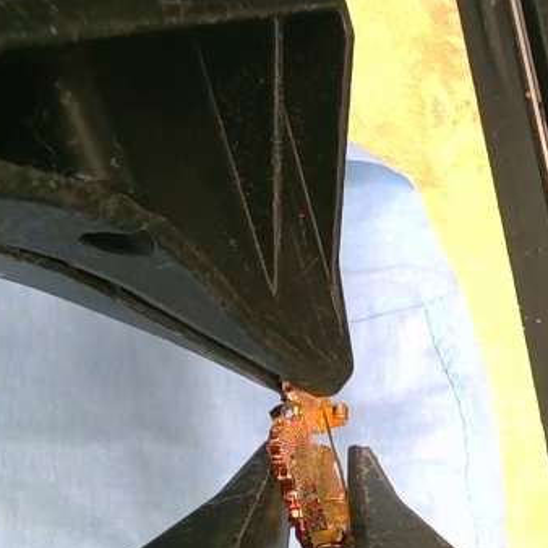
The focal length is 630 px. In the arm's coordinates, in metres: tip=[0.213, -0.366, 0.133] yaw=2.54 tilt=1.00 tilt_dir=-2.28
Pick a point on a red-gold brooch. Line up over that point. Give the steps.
Red-gold brooch: at (308, 475)
Going straight down, the gripper lands at: (319, 458)
Offset right in the image: about -0.005 m
Offset up in the image: about -0.003 m
Image right, in the arm's axes = (cos(yaw), sin(yaw)) = (cos(2.54), sin(2.54)) = (-0.824, 0.566)
Image up, in the arm's axes = (-sin(yaw), cos(yaw)) = (-0.566, -0.824)
Move = offset right * image right + offset up * image up = -0.005 * (-0.824, 0.566) + (-0.003) * (-0.566, -0.824) = (0.006, 0.000) m
Goal = tip + move = (0.213, -0.366) + (0.006, 0.000) = (0.219, -0.366) m
Distance to move = sqrt(0.006^2 + 0.000^2) = 0.006 m
Lined up before the move (within 0.02 m)? 0.006 < 0.02, so yes
